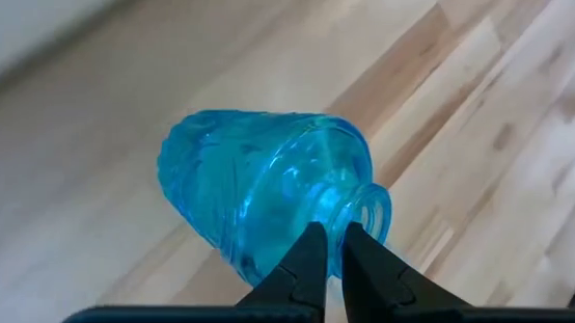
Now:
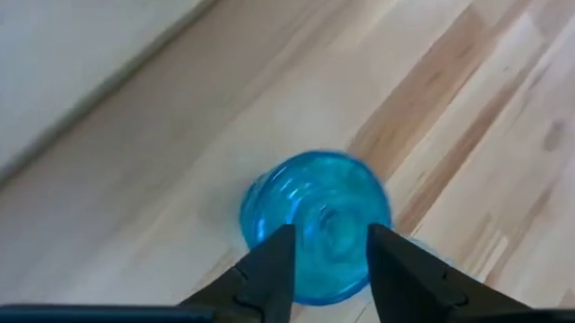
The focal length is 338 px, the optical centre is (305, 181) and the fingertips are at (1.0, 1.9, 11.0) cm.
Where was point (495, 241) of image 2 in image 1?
[441, 232]
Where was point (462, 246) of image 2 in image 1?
[410, 235]
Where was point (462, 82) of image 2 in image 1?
[423, 77]
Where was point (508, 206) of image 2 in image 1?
[455, 199]
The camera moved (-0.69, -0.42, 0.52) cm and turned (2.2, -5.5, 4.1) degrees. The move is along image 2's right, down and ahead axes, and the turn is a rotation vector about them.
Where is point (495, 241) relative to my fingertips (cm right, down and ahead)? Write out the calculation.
Match in image 1: (441, 232)
Lens distortion: small, but the parallax is too slight for a reliable depth
Estimated depth ~ 29.5 cm
Right of the camera ~ 16.8 cm
Down from the camera ~ 5.3 cm
From the fingertips = (right, down, depth) - fingertips = (16.8, 5.3, 29.5) - (1.0, 1.9, 11.0) = (15.8, 3.4, 18.5) cm
Between the fingers? no
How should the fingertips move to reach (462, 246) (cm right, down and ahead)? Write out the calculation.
Match in image 1: (410, 235)
Lens distortion: small, but the parallax is too slight for a reliable depth
Estimated depth ~ 28.2 cm
Right of the camera = (x - centre x) * depth / focal length = (462 - 305) * 28.2 / 338 = 13.1 cm
Down from the camera = (y - centre y) * depth / focal length = (246 - 181) * 28.2 / 338 = 5.4 cm
From the fingertips = (right, down, depth) - fingertips = (13.1, 5.4, 28.2) - (1.0, 1.9, 11.0) = (12.1, 3.5, 17.2) cm
Between the fingers? no
